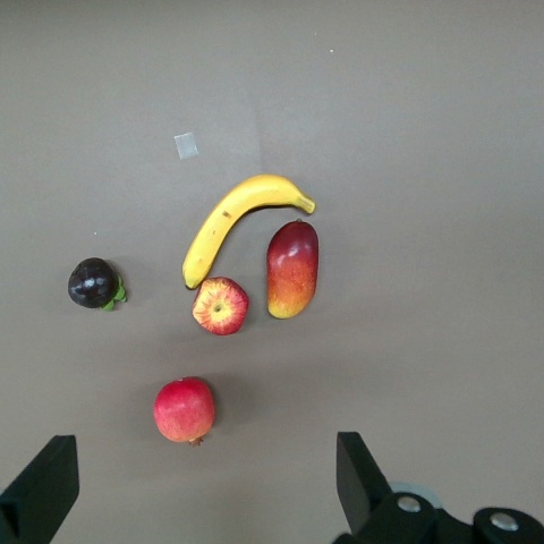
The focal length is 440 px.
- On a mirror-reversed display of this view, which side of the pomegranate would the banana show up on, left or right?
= left
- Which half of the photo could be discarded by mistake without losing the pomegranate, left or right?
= right
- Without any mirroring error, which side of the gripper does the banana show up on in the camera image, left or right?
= right
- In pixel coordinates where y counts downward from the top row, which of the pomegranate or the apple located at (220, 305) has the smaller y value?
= the apple
